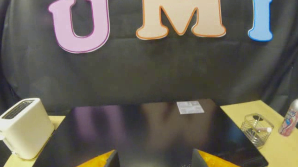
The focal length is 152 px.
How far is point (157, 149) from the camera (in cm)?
20.6
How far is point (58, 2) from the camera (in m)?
0.42
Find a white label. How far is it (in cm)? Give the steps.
Pixel: (189, 107)
Endpoints: (177, 108), (201, 107)
Size in pixels = √((201 - 177)² + (108 - 107)²) = 24 px
True size ≈ 5.2 cm
Distance from the camera = focal length × true size / size in pixels = 152 × 5.2 / 24 = 32.9 cm
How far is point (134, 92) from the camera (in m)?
0.65
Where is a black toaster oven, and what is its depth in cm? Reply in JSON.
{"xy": [145, 129], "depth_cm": 25.1}
